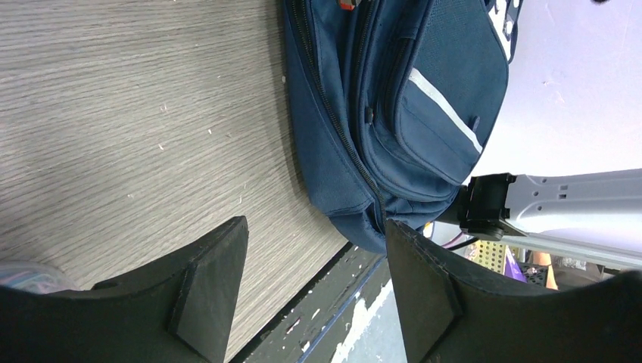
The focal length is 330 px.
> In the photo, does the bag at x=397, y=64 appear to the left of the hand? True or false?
False
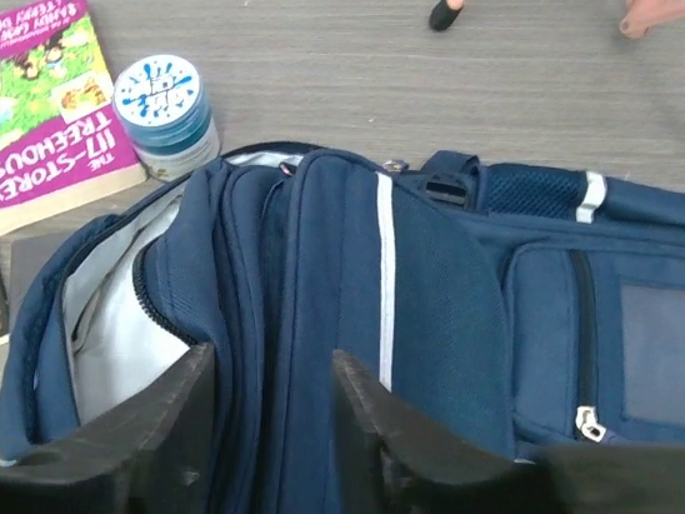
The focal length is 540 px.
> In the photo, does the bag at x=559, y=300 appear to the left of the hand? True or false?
False
